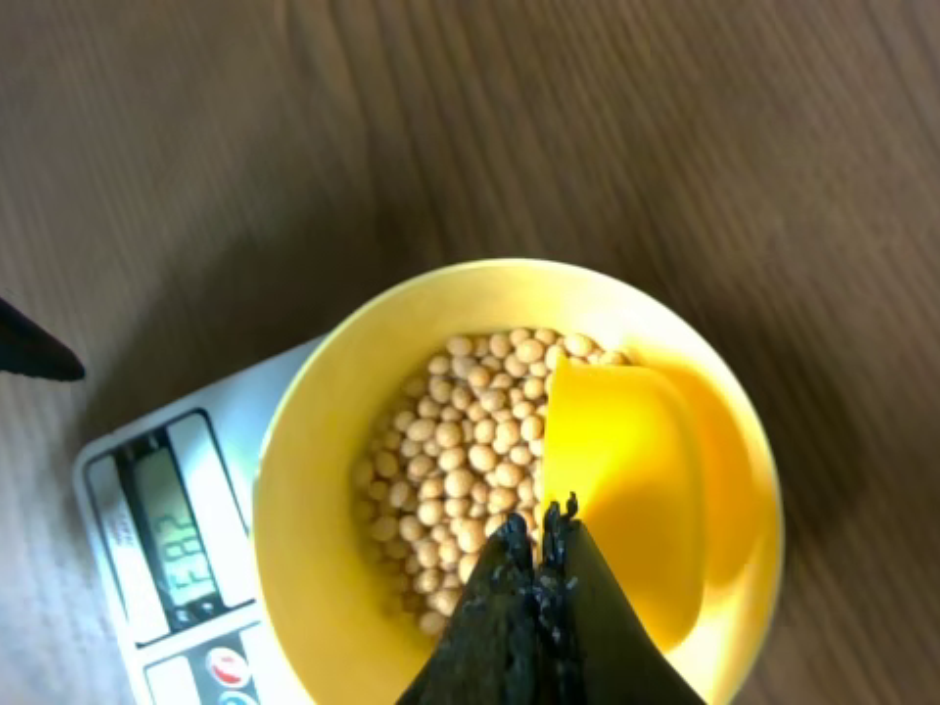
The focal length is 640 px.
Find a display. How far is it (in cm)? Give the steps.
Pixel: (187, 586)
Edge pixels: (145, 456), (193, 599)
Size in the image = √((193 − 145)² + (599 − 456)²) = 151 px
True size ≈ 5.2 cm
Distance = focal length × true size ÷ size in the image = 640 × 5.2 ÷ 151 = 22.0 cm
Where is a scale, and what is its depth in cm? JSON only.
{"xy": [165, 470], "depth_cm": 22.0}
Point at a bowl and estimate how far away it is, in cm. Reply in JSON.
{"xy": [357, 649], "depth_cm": 16.4}
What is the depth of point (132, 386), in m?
0.246
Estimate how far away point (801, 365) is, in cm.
22.3
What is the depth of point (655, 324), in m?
0.151
